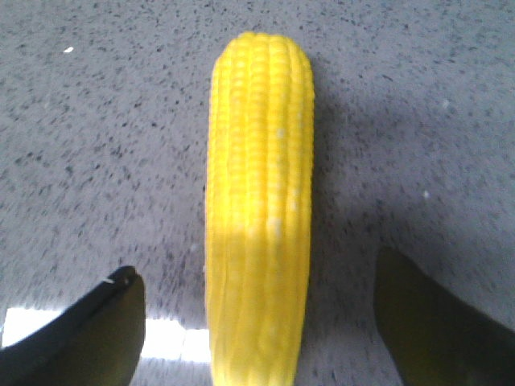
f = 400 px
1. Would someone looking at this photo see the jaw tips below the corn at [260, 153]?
Yes
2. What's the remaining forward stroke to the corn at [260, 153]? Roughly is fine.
61 mm
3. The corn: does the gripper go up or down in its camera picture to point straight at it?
Up
